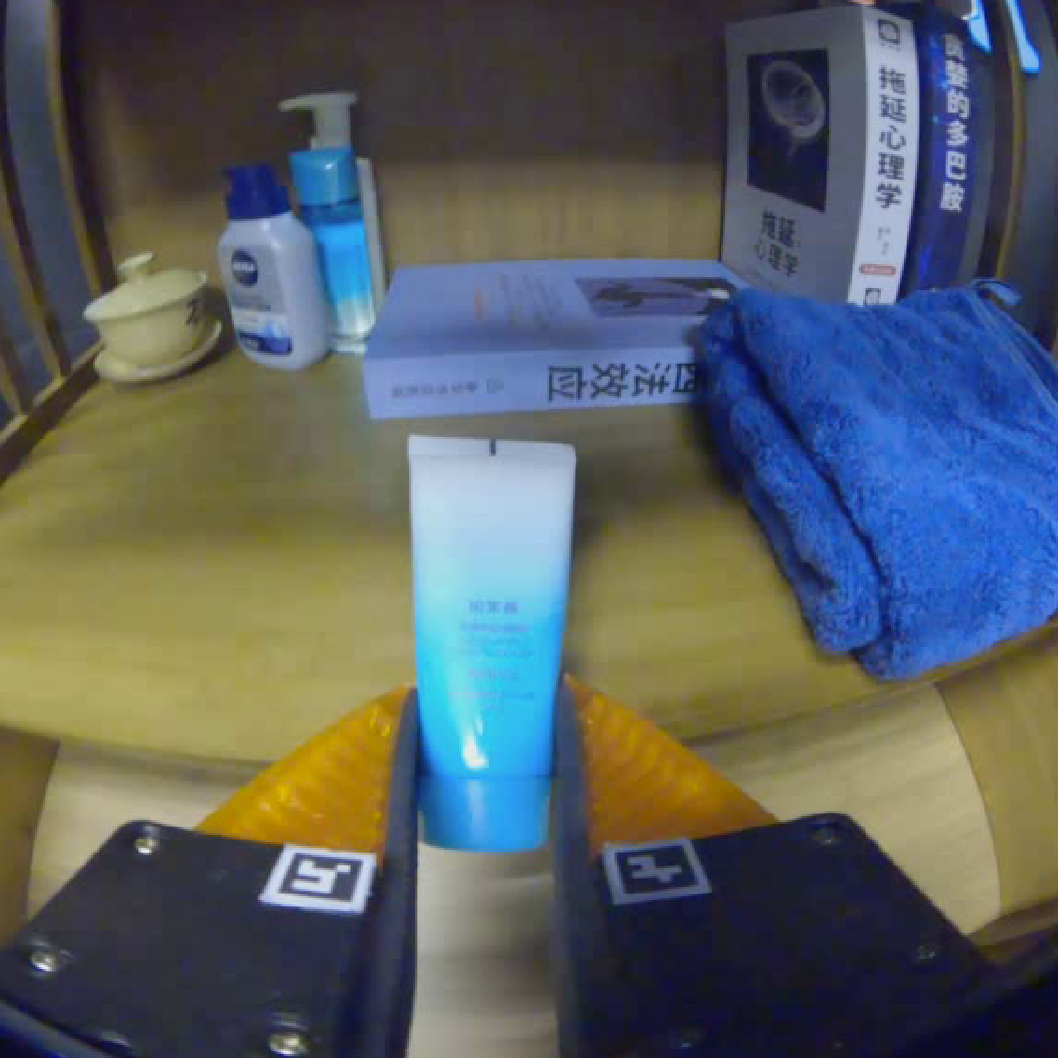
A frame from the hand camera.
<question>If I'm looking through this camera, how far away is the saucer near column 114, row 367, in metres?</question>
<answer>0.333 metres</answer>
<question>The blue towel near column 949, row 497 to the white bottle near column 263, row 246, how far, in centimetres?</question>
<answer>33.6 centimetres</answer>
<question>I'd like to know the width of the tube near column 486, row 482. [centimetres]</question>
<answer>3.1 centimetres</answer>
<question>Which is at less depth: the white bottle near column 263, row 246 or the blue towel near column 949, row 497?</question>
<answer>the blue towel</answer>
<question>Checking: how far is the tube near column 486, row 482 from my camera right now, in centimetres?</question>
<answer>12.6 centimetres</answer>
